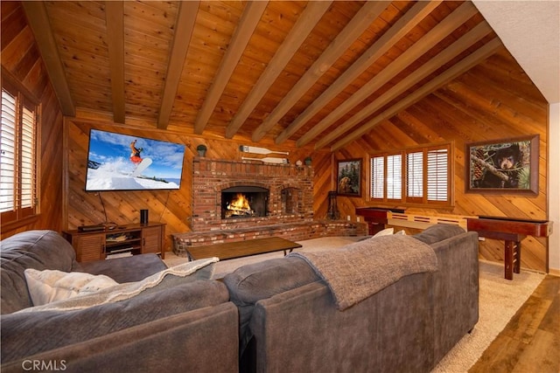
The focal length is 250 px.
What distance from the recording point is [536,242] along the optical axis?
3795mm

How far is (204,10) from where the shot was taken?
2.72 m

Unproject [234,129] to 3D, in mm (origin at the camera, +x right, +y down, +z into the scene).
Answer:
(-883, -1115, 4926)

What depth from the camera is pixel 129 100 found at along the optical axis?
12.8 ft

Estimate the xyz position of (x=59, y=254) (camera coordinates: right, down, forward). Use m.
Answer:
(-1.67, 0.52, 1.91)

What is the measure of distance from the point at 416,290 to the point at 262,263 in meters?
0.98

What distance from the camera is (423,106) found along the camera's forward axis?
5051mm

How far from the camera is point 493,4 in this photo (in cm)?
177

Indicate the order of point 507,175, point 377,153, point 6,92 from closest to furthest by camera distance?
point 6,92, point 507,175, point 377,153

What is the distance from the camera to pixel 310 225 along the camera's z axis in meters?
5.81

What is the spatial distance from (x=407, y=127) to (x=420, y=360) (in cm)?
479

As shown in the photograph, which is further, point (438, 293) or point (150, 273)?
point (150, 273)

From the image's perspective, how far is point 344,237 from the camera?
6.01 meters

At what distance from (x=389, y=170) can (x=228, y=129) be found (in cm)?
364

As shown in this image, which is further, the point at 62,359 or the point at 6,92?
the point at 6,92

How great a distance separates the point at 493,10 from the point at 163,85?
12.5 ft

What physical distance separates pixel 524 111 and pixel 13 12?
6261 millimetres

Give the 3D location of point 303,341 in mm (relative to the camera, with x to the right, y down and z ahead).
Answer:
(96, 647, 1044)

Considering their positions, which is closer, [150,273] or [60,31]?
[150,273]

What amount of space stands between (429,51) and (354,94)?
3.99 ft

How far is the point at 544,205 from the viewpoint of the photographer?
3721mm

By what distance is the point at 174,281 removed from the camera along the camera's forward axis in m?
1.09

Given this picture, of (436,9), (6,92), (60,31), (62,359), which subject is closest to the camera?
(62,359)
